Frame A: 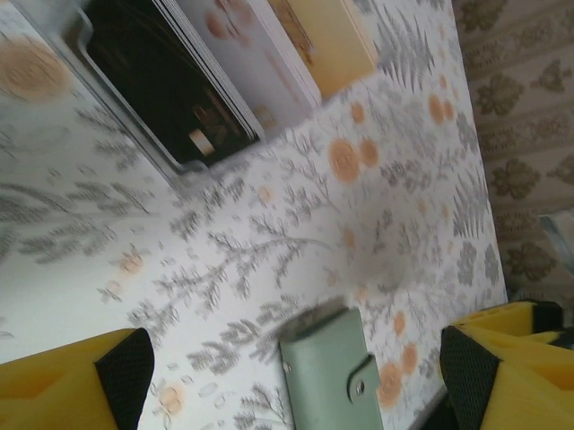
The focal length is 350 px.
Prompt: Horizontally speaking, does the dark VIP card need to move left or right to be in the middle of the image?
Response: right

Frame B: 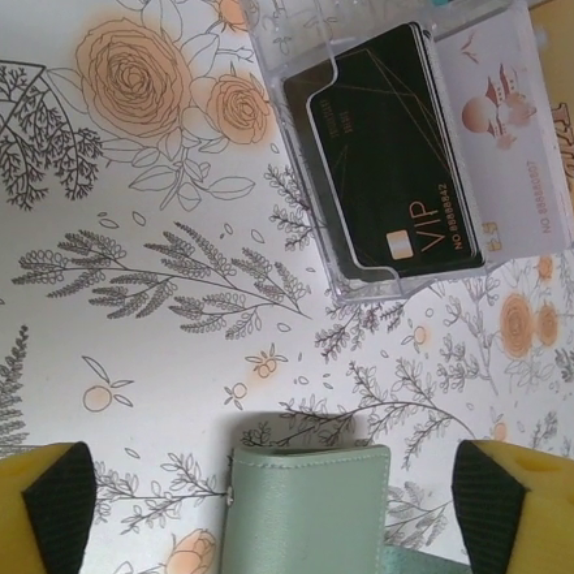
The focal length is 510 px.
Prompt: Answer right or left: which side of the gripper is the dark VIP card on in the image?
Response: right

